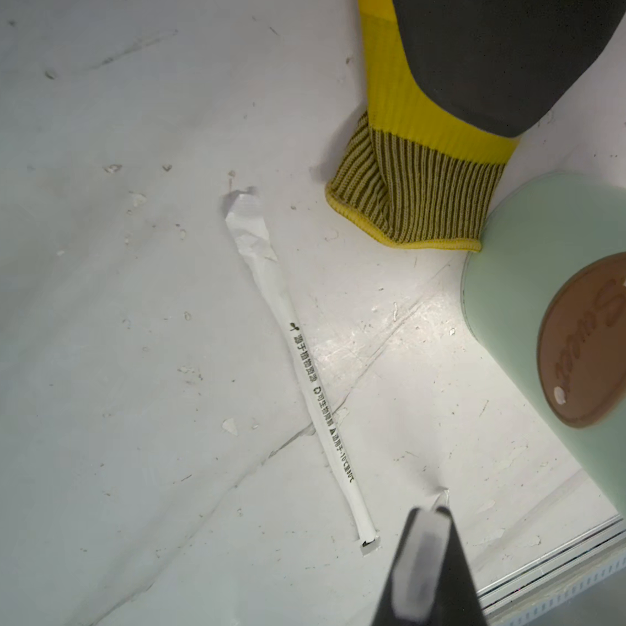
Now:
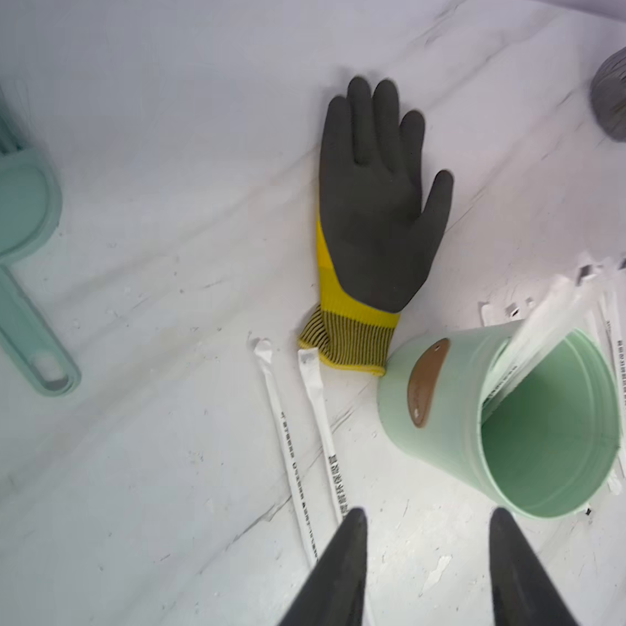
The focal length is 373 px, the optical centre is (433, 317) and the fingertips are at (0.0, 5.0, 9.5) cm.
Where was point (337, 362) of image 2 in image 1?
[402, 239]
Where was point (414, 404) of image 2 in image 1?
[555, 375]
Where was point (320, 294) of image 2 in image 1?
[367, 86]
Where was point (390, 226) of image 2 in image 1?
out of view
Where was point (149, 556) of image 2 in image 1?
[164, 479]
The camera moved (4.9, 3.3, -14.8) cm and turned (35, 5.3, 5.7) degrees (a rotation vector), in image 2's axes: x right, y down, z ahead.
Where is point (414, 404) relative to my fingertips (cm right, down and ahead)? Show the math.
In image 1: (555, 375)
Lens distortion: small
Without the rotation = (555, 375) rotated by (-35, -5.3, -5.7) degrees = (572, 649)
Disparity in y = 649 - 404 = 245 px
Pixels from centre = 649 - 317 = 332 px
Depth = (focal length × move down - pixels from centre × move ahead) / disparity = (373 × 3.3 - 332 × (-14.8)) / 245 = (1230.9 - (-4913.6)) / 245 = 6144.5 / 245 = 25.1 cm
Right of the camera ≈ -1.3 cm
Down from the camera ≈ 5.4 cm
Offset = (right, down, depth) - fingertips = (-1.3, 5.4, 25.1) - (0.0, 5.0, 9.5) = (-1.3, 0.4, 15.6) cm
Between the fingers? no
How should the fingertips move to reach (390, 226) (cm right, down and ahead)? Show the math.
In image 1: out of view, so can't triangulate
Estimated depth ≈ 32.5 cm
Right of the camera ≈ -3.7 cm
Down from the camera ≈ -7.4 cm
Offset = (right, down, depth) - fingertips = (-3.7, -7.4, 32.5) - (0.0, 5.0, 9.5) = (-3.7, -12.4, 23.0) cm
Between the fingers? no
